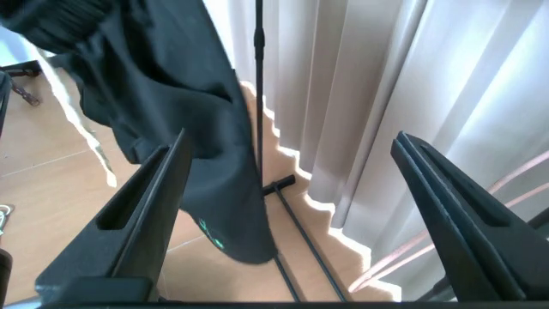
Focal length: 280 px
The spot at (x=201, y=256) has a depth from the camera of 124 centimeters.
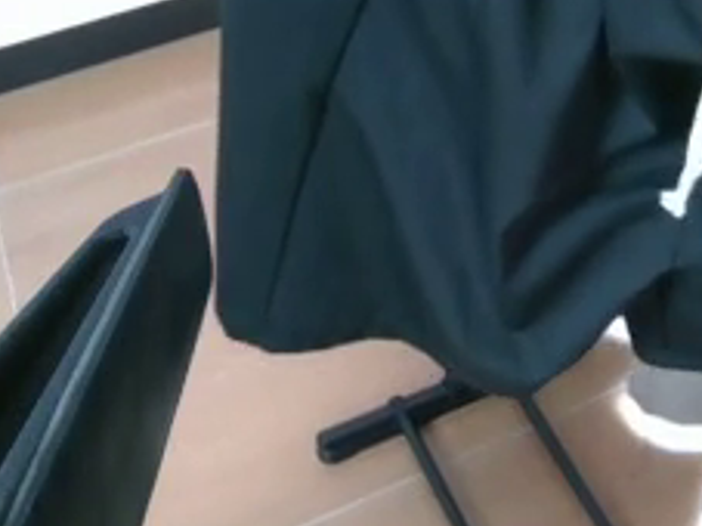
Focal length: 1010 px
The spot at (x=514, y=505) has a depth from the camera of 137 centimeters.
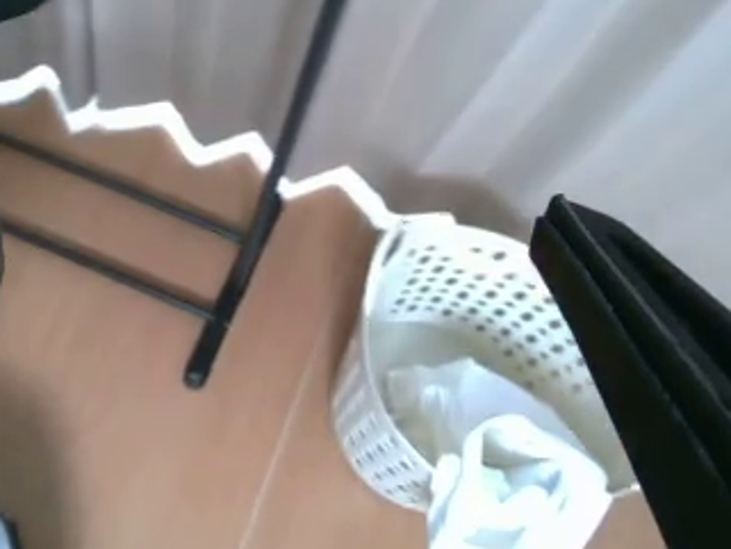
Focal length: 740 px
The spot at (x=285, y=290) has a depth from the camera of 135 centimeters.
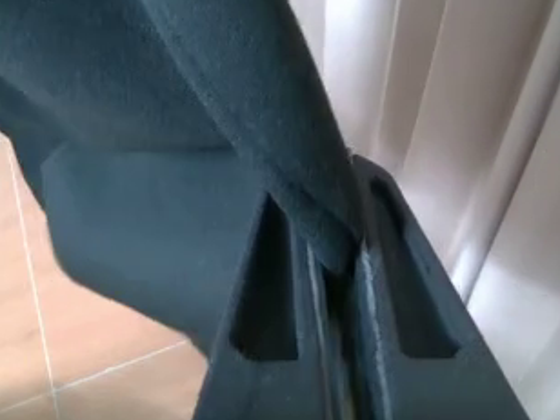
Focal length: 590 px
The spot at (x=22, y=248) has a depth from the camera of 146 centimeters.
